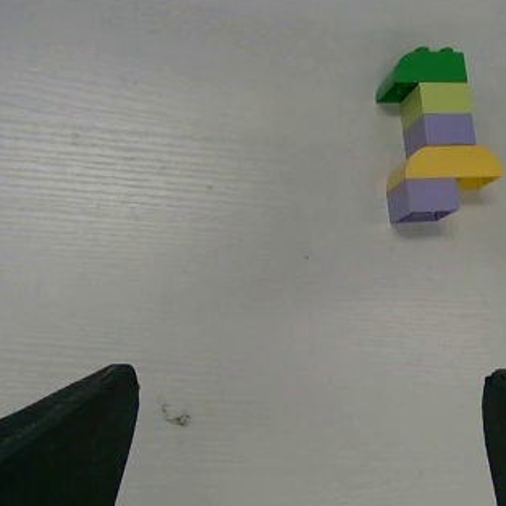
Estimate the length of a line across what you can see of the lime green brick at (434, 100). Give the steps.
Actual size ≈ 4.0 cm
Opposite edges: (402, 109), (469, 91)
Apparent size = √((469 − 402)² + (109 − 91)²) = 69 px
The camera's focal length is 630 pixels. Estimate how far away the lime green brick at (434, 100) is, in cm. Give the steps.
Distance from the camera = focal length × actual size ÷ apparent size = 630 × 4.0 ÷ 69 = 36.5 cm
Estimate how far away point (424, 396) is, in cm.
37.7
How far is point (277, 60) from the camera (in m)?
0.372
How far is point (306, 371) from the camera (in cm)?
36.0
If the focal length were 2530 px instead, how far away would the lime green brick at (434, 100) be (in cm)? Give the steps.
Distance from the camera = focal length × actual size ÷ apparent size = 2530 × 4.0 ÷ 69 = 146.7 cm
